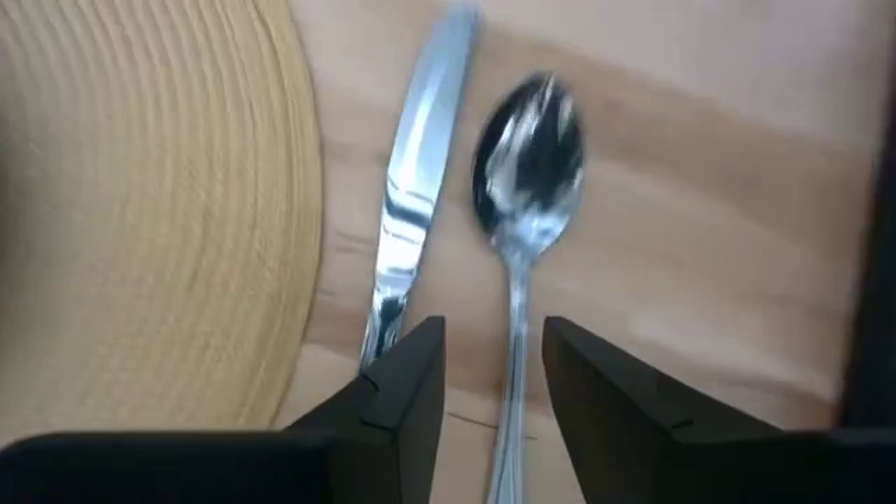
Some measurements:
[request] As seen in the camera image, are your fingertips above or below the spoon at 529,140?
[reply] Below
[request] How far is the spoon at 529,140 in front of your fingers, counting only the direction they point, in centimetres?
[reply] 6.0 cm
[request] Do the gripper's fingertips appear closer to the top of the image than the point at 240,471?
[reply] Yes
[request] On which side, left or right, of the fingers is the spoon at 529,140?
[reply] Right
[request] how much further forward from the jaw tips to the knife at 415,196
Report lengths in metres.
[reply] 0.053 m
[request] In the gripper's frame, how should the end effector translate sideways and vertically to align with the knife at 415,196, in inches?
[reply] Left 0.9 in, up 0.8 in
